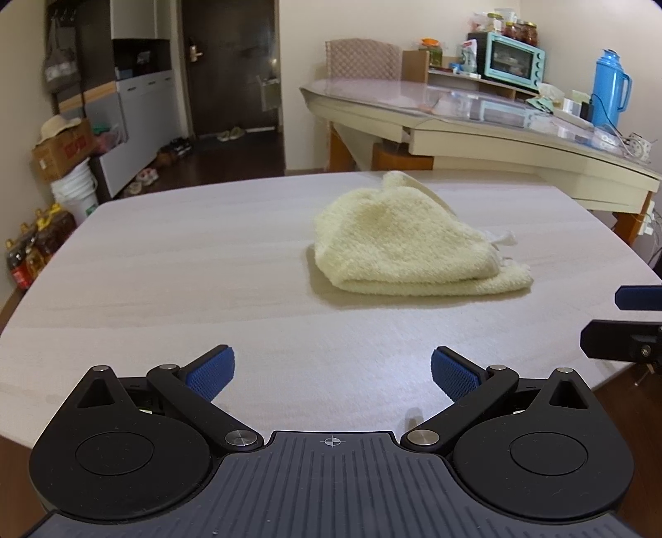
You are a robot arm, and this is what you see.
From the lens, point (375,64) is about 1427mm away.
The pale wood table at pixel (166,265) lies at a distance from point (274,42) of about 3123mm.
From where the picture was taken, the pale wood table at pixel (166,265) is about 269mm away.
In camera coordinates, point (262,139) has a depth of 2784mm.
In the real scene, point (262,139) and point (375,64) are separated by 1642mm, point to point.
